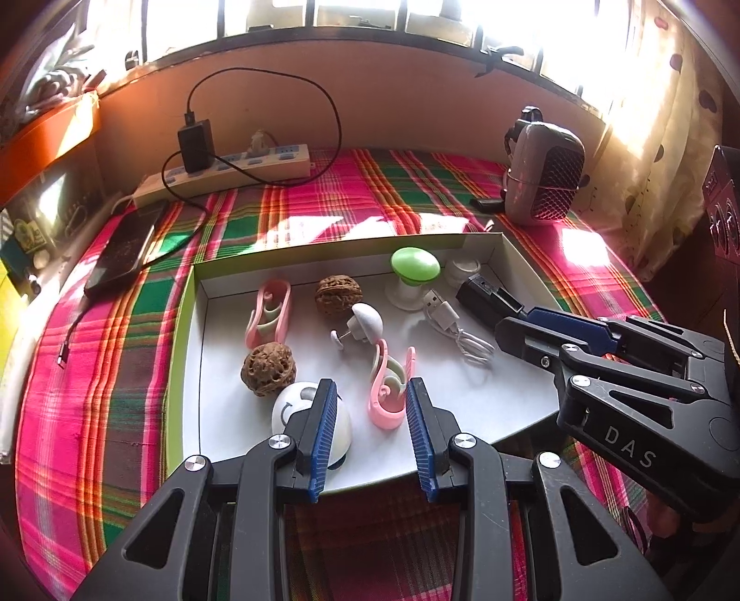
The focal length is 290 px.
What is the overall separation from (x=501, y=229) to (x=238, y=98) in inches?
16.79

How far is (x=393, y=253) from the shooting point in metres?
0.205

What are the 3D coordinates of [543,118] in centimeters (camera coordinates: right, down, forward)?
(35.4, -40.1, 39.7)

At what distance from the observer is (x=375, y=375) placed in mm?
153

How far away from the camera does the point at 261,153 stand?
322 mm

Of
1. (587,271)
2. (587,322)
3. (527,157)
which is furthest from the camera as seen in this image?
(587,271)

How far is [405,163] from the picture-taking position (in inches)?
15.46

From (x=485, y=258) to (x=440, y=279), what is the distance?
0.053 metres

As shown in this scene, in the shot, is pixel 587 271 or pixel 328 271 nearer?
pixel 328 271

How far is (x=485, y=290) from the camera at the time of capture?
190 mm

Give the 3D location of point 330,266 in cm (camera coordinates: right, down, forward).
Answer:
(-2.8, -3.4, 19.9)

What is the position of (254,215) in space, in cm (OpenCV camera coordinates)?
(-11.8, -10.1, 26.3)

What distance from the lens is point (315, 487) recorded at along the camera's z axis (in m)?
0.067

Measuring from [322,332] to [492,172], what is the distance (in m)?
0.434

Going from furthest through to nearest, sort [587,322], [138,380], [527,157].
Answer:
[527,157]
[138,380]
[587,322]

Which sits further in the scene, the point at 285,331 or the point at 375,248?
the point at 375,248

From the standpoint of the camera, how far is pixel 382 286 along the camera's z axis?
0.688 feet

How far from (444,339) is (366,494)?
110mm

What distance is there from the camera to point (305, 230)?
9.81 inches

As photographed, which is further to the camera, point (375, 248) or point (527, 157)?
point (527, 157)

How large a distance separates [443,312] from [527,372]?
0.243ft

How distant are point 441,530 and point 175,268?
0.907ft

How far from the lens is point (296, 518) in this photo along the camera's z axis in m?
0.111
